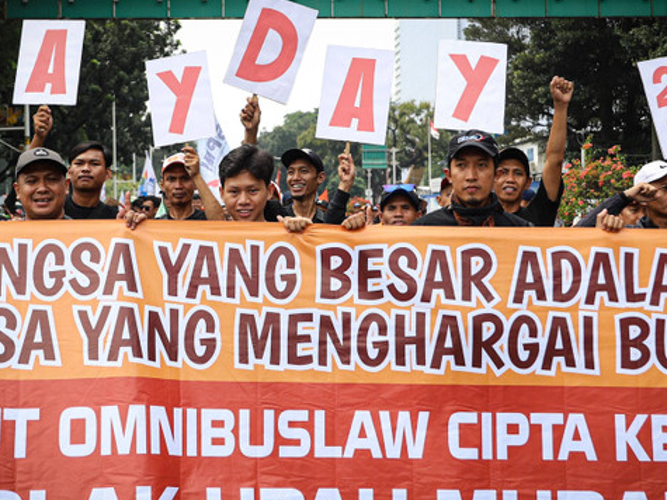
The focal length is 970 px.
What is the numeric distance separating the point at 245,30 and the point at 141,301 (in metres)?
2.33

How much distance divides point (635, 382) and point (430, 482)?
106 cm

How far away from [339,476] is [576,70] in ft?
98.7

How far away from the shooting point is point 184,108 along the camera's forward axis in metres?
6.01

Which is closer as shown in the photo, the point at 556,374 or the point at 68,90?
the point at 556,374

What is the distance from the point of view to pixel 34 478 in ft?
13.7

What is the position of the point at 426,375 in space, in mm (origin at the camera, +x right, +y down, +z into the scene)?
(425, 576, 4451)

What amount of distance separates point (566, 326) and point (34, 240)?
8.28 feet

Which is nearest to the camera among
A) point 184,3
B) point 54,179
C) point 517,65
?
point 54,179

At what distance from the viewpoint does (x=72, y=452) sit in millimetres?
4216

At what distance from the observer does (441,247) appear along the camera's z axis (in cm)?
463

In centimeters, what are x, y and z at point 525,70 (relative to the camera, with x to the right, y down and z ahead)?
(677, -630, 3425)

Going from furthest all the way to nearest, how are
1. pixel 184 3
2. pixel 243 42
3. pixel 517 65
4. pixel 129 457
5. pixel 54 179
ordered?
pixel 517 65 > pixel 184 3 > pixel 243 42 > pixel 54 179 > pixel 129 457

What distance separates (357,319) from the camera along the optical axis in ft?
14.9

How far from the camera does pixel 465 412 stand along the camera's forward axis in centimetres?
441

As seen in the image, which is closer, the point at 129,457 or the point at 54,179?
the point at 129,457

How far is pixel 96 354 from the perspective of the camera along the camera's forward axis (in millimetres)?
4370

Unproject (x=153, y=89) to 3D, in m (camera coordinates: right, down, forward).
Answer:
(-1.13, -1.01, 6.06)

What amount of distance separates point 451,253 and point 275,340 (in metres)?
0.93

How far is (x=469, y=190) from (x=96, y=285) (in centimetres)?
193

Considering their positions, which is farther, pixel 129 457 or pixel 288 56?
pixel 288 56

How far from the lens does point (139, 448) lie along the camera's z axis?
4.22 metres

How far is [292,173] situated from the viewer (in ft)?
21.3
